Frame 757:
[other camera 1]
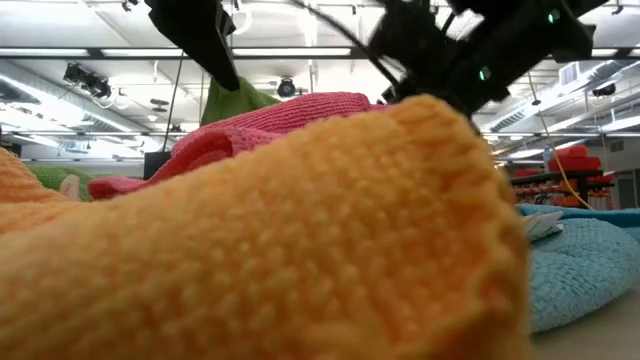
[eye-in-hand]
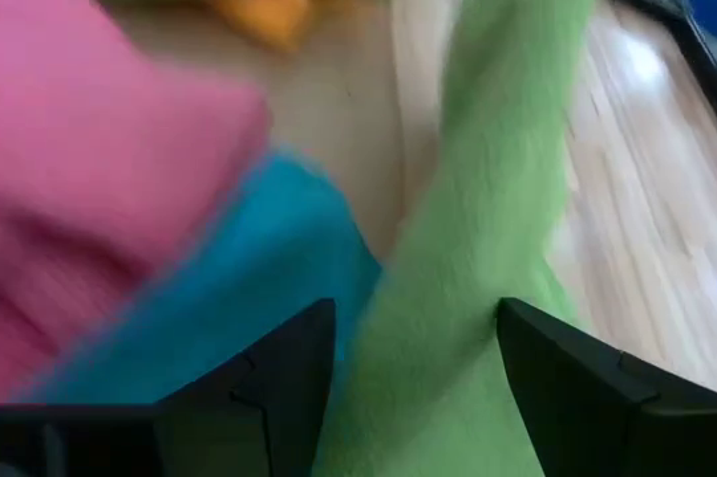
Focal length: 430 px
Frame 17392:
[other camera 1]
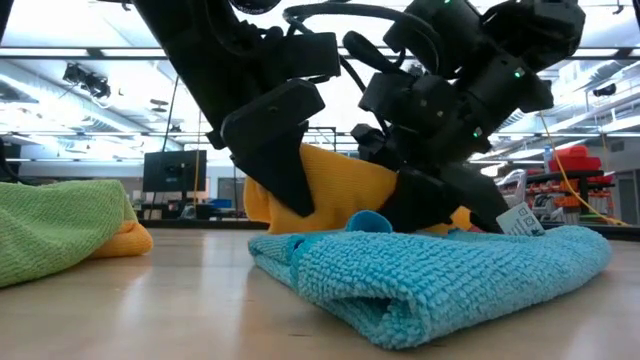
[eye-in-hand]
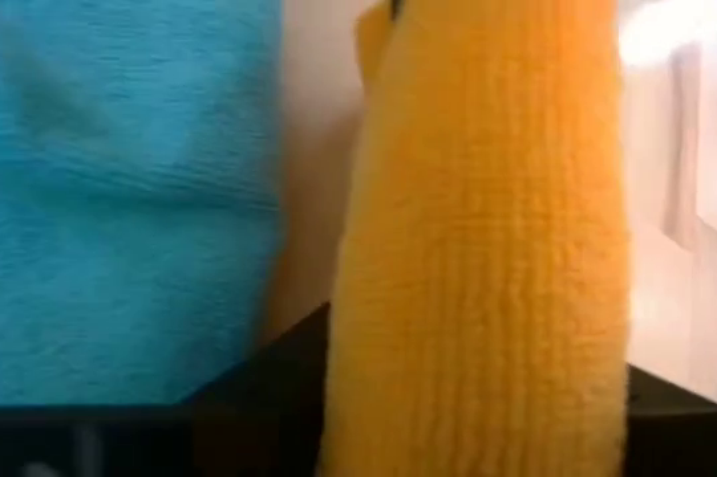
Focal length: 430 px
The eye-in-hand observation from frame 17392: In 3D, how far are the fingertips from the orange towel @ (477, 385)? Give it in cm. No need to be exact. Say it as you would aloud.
Five centimetres
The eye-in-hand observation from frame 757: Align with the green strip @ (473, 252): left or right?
Right
